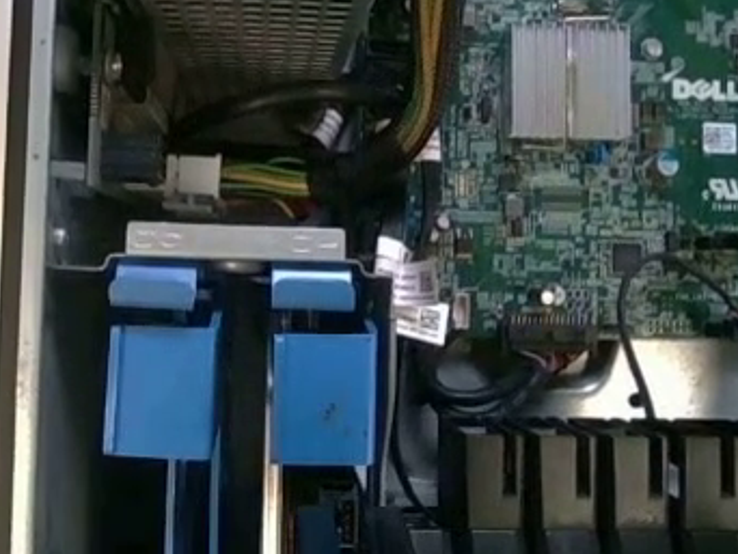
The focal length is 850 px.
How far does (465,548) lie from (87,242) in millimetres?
136

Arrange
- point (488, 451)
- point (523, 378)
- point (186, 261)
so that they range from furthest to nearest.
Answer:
point (523, 378), point (488, 451), point (186, 261)

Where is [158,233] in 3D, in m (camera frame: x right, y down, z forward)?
(-0.042, -0.009, 0.166)

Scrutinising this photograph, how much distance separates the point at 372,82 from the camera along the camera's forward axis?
0.768 feet

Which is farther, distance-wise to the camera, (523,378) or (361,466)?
(523,378)

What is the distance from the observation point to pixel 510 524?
241 mm

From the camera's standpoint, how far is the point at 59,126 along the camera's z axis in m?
0.159

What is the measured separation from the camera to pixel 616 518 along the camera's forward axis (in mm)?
244

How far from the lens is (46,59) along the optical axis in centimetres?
15.0

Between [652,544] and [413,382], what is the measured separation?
9.9 cm

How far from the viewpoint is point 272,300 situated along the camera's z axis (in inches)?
6.59

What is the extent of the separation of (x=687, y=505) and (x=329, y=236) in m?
0.140

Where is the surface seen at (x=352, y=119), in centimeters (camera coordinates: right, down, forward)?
(-0.6, -5.9, 31.6)

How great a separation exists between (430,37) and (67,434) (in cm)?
14.0

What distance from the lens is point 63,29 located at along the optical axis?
157mm

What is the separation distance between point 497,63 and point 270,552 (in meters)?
0.202

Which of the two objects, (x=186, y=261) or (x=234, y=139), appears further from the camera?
(x=234, y=139)

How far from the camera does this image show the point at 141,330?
0.166 metres

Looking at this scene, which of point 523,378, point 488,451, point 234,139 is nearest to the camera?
point 488,451

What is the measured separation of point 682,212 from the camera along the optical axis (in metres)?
0.322

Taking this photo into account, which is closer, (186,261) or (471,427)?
(186,261)

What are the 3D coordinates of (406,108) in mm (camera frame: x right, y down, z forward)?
(10, -47, 237)

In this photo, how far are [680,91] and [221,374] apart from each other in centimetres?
22.4
